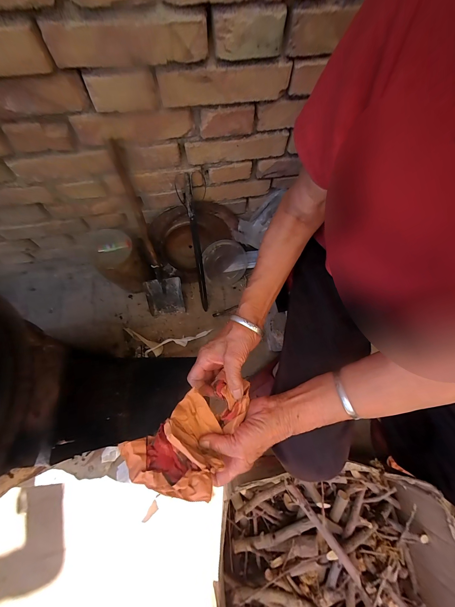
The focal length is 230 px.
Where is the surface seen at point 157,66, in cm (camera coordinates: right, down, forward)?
(-11.1, -37.5, 37.2)

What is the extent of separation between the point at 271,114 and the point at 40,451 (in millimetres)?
687

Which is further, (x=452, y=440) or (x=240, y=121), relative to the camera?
(x=240, y=121)

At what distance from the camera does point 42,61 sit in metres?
0.347

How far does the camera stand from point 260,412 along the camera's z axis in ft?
1.024

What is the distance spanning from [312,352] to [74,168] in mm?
616

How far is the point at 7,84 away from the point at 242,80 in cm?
37.4

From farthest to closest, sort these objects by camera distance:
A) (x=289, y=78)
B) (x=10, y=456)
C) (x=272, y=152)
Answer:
(x=272, y=152)
(x=289, y=78)
(x=10, y=456)

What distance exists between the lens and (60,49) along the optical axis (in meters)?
0.340

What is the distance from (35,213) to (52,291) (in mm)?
350

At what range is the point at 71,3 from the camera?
30.5cm

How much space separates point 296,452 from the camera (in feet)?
1.045

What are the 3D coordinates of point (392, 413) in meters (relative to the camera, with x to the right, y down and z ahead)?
(0.195, 0.130, 0.277)

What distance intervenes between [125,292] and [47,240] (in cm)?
26.9

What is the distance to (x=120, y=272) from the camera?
2.197 feet

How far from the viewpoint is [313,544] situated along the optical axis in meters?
0.501

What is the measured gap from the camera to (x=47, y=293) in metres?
0.854

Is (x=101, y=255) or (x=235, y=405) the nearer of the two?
(x=235, y=405)

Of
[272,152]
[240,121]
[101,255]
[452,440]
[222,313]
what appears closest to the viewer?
[452,440]

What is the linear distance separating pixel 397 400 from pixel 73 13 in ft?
2.101

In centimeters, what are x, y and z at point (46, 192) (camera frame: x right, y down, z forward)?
(-42.9, -26.2, 55.7)

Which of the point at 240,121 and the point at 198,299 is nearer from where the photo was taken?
the point at 240,121

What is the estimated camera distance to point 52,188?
21.59 inches
